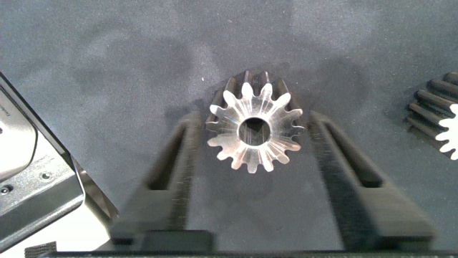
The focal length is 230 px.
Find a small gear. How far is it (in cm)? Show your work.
Pixel: (255, 128)
Endpoints: (230, 91), (278, 160)
Apparent size = √((278 - 230)² + (160 - 91)²) = 84 px
Physical size ≈ 4.2 cm
Distance from the camera = focal length · physical size / apparent size = 230 · 4.2 / 84 = 11.5 cm
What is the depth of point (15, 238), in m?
0.25
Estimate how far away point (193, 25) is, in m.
0.12
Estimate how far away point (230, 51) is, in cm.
13.0
